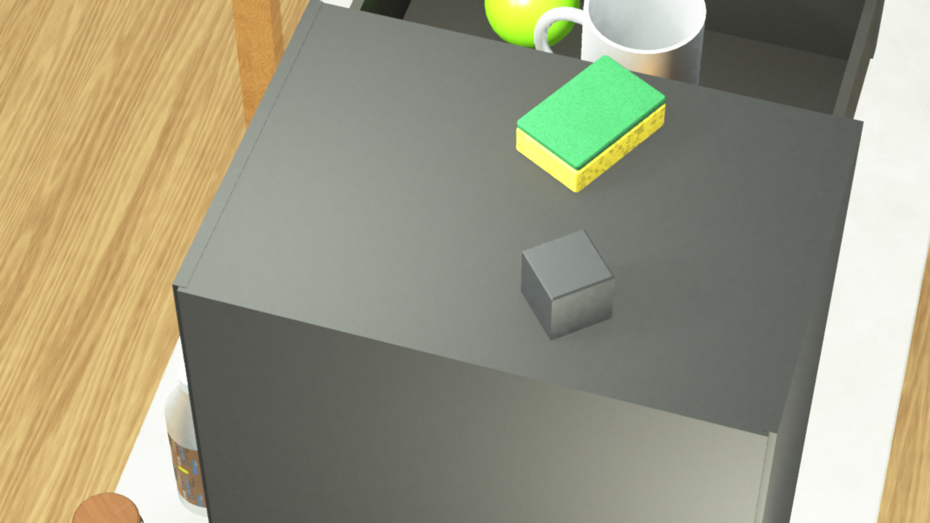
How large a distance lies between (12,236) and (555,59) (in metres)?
1.985

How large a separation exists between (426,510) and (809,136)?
36.3 centimetres

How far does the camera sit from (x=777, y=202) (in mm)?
1629

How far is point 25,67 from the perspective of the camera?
3.766 m

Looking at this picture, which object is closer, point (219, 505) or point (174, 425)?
point (219, 505)

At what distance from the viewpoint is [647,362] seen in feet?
5.081

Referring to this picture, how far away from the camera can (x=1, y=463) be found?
3.316 m

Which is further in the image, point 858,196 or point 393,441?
point 858,196

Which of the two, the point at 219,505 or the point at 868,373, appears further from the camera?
the point at 868,373

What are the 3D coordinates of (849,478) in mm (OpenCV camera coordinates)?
(337, 190, 2175)

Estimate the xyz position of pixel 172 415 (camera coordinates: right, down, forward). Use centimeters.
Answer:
(-24.3, 12.8, 206.1)

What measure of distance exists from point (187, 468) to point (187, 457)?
0.055ft

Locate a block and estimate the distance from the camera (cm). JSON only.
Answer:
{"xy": [567, 284], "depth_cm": 153.2}

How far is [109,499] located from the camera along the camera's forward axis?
2.039m

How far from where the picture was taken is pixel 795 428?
1755 mm

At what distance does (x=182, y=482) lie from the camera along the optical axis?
2125mm

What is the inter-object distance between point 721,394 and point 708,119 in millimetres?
228

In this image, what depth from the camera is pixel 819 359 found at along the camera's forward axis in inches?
73.57
